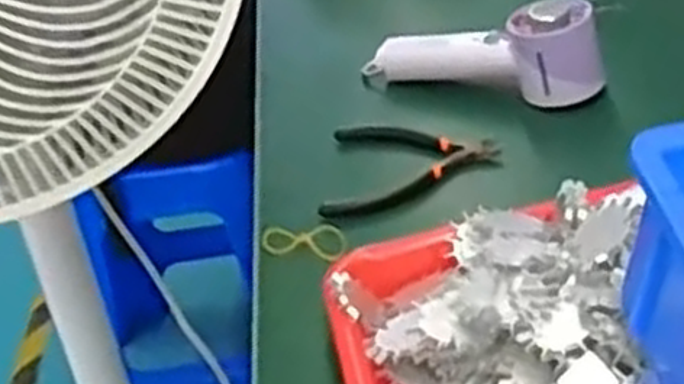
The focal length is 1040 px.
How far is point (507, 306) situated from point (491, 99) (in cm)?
31.5

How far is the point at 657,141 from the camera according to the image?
396mm

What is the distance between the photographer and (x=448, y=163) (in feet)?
2.35

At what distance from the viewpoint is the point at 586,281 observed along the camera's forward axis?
0.49m

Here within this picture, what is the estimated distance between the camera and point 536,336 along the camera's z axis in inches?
19.55

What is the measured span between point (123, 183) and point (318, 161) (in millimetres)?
625

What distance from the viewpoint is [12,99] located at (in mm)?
615

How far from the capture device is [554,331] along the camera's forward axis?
0.49 metres

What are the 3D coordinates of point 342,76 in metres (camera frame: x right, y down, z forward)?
(0.002, -0.096, 0.867)

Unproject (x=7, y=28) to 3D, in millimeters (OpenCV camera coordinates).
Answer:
(-180, -91, 597)

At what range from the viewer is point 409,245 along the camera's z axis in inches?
24.00

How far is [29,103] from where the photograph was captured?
2.026 feet

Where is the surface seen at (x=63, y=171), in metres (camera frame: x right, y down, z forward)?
(-0.165, -0.013, 0.656)

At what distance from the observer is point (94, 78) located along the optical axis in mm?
617
